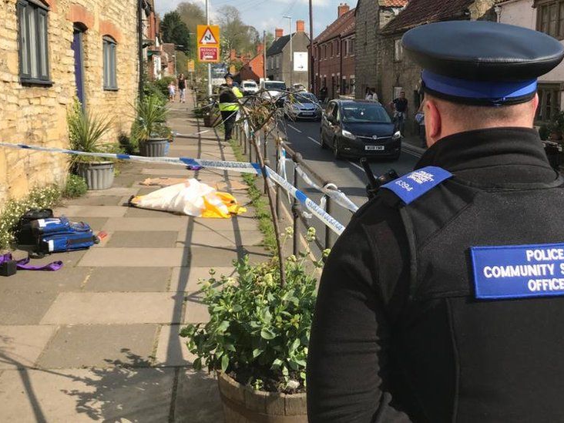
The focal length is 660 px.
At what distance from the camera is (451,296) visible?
1.39 meters

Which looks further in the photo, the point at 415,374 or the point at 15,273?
the point at 15,273

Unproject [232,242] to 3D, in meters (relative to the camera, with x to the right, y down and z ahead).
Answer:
(-0.60, 0.37, 8.00)

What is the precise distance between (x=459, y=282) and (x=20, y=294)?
207 inches

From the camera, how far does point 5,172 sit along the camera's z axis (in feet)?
25.8

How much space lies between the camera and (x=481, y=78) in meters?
1.46

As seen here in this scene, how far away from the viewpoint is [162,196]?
10.0 metres

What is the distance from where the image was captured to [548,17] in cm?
1818

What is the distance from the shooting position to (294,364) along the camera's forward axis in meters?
3.17

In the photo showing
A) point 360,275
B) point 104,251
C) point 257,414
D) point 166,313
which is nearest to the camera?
point 360,275

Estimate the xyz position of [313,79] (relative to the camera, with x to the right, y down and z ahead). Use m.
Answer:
(2.90, -11.94, 59.64)

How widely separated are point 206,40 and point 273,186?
515 inches

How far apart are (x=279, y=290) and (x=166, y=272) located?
11.5ft

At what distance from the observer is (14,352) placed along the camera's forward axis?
4.65m

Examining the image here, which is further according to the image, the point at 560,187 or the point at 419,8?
the point at 419,8

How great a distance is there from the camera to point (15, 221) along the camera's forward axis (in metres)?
7.77

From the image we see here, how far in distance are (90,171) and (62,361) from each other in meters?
7.20

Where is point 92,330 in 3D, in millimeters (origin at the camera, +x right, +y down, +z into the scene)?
(-1460, 912, 5091)

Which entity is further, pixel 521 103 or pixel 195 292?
pixel 195 292

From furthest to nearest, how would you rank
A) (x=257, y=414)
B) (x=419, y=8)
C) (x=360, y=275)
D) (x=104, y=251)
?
(x=419, y=8)
(x=104, y=251)
(x=257, y=414)
(x=360, y=275)

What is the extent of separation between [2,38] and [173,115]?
2491 centimetres

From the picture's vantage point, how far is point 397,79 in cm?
3042

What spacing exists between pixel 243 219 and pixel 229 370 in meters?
6.02
